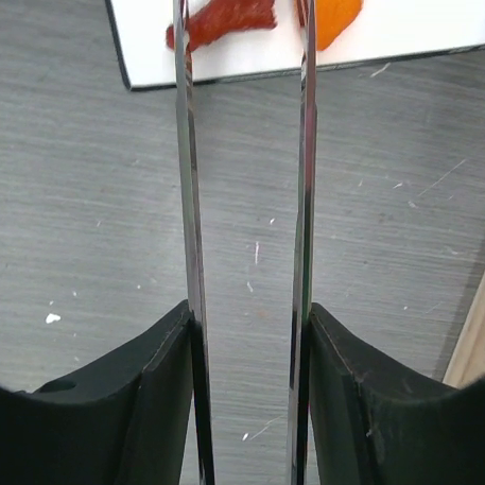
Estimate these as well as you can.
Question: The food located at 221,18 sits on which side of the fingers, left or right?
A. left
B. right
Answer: A

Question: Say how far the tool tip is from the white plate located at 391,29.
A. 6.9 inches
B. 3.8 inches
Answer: A

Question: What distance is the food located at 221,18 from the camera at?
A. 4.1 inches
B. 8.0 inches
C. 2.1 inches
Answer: B

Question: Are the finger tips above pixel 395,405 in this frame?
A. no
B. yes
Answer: B

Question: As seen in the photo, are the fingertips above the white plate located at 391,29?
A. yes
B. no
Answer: B

